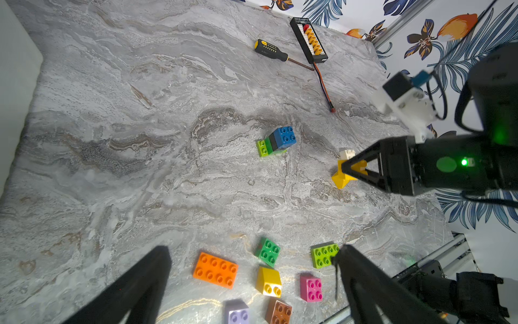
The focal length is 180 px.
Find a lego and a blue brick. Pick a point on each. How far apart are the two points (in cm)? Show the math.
Lego: pixel (214, 270), depth ~ 27.4 cm
Blue brick: pixel (283, 134), depth ~ 33.9 cm
Offset in the image plane ~ 23.0 cm
Depth offset = 33.9 - 27.4 = 6.5 cm
Total distance = sqrt(offset in the image plane**2 + depth offset**2) = sqrt(23.0**2 + 6.5**2) = 23.9 cm
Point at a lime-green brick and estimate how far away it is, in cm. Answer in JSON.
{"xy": [322, 253], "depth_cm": 35.3}
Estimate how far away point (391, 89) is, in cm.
26.0
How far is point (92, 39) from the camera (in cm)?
31.3
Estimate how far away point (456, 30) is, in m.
0.57
